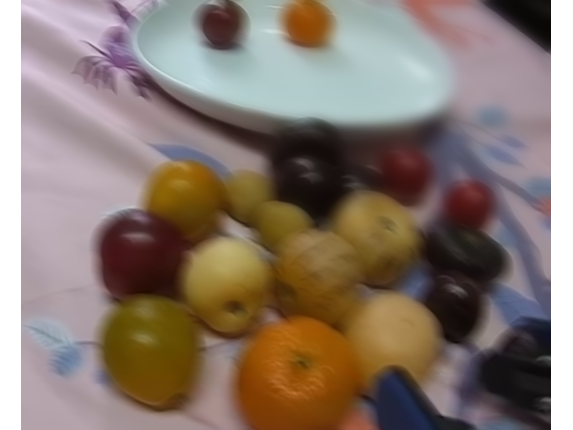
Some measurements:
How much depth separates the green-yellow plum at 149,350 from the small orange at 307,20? ~0.23 m.
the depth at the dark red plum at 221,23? ~0.36 m.
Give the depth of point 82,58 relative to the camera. ~0.34 m.
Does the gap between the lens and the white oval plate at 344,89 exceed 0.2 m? Yes.
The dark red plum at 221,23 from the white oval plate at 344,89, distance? ~0.11 m.
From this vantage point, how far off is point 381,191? ~0.25 m.
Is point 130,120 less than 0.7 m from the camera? Yes.
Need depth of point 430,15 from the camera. ~0.52 m.
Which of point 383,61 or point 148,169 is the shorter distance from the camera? Point 148,169.
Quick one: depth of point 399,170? ~0.27 m.
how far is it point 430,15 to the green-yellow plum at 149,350 ~0.52 m.
